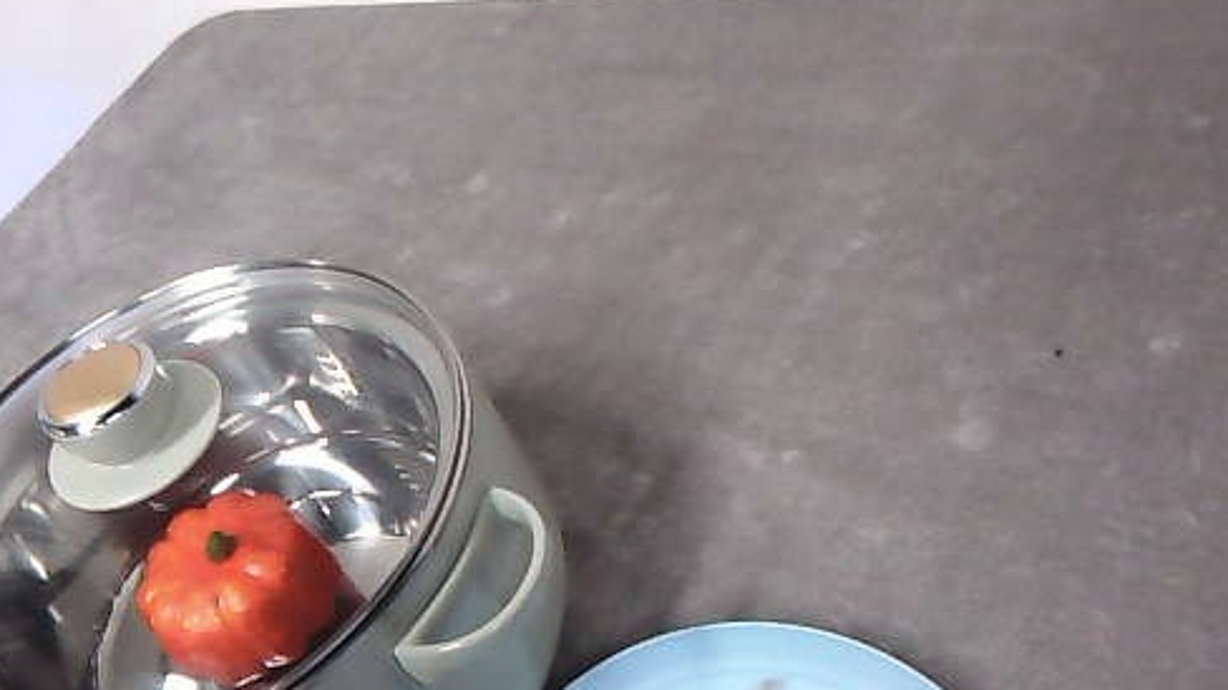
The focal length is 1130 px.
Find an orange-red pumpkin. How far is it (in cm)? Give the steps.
Position in the image: (242, 582)
Opposite edges: (168, 653), (304, 525)
Apparent size = √((304 − 168)² + (653 − 525)²) = 187 px
True size ≈ 7.4 cm
Depth = focal length × true size / apparent size = 1130 × 7.4 / 187 = 44.7 cm
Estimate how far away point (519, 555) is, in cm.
41.0
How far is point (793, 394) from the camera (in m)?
0.539
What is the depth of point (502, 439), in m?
0.434
